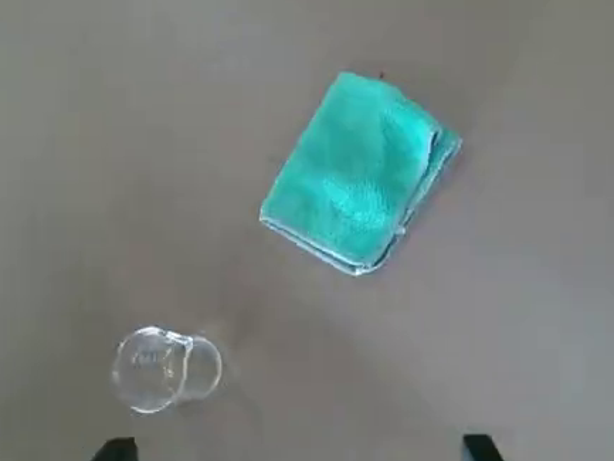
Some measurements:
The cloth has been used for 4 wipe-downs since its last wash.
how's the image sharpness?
a bit soft and low-res
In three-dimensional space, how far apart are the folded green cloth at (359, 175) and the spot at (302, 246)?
The vector from the folded green cloth at (359, 175) to the spot at (302, 246) has a length of 7.5 centimetres.
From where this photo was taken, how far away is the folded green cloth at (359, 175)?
Measured from the camera, the folded green cloth at (359, 175) is 44.6 centimetres away.
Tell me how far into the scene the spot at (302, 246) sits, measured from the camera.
The z-distance from the camera to the spot at (302, 246) is 45.9 centimetres.
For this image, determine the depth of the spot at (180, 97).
The camera depth at the spot at (180, 97) is 52.2 centimetres.
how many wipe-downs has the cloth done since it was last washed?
It has done 4 wipe-downs since its last wash.
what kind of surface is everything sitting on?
a plain grey-brown flat surface
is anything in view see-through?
yes, one item is
